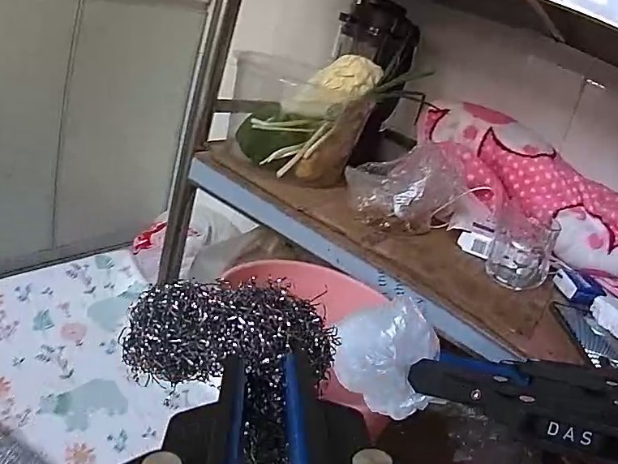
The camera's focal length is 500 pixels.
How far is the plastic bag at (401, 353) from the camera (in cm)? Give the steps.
Real size ~ 5.6 cm
Edges: (342, 384), (436, 336)
Apparent size = sqrt((436 - 342)**2 + (384 - 336)**2) = 106 px
Distance = focal length * real size / apparent size = 500 * 5.6 / 106 = 26.4 cm
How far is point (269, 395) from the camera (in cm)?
13.0
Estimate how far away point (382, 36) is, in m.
0.774
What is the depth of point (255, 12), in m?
1.127
